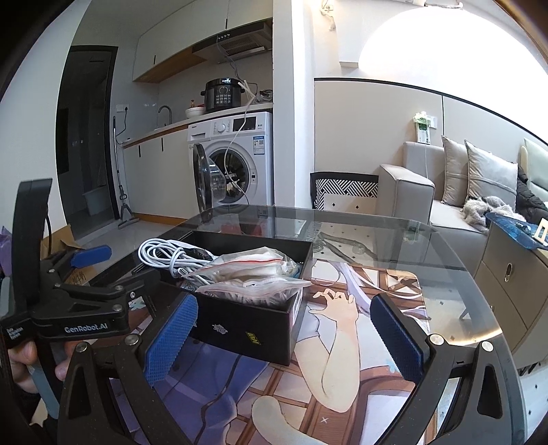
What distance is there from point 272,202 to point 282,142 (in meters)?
0.369

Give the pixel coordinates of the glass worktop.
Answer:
(394, 236)

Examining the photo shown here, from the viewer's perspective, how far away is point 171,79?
1641mm

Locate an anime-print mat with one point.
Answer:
(343, 359)

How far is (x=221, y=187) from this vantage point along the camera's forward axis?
1.097 metres

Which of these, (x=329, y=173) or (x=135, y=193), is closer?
(x=329, y=173)

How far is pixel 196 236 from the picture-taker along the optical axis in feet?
0.922

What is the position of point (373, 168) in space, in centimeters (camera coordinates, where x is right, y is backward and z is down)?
(67.6, -143.0, -51.9)

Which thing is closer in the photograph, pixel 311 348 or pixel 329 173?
pixel 311 348

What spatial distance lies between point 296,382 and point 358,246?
336mm

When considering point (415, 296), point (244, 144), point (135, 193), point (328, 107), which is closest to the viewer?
point (415, 296)

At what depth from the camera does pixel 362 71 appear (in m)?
1.173

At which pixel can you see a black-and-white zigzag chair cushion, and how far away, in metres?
[346, 190], 1.561 metres

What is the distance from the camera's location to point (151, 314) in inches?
8.07

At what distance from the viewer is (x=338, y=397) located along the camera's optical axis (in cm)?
13.4

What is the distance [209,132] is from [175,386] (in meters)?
1.336

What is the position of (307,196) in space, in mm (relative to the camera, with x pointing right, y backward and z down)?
(162, -1478, -286)

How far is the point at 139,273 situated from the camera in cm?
14.2

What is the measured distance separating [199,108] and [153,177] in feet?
2.658

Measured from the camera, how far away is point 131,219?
1.840 m
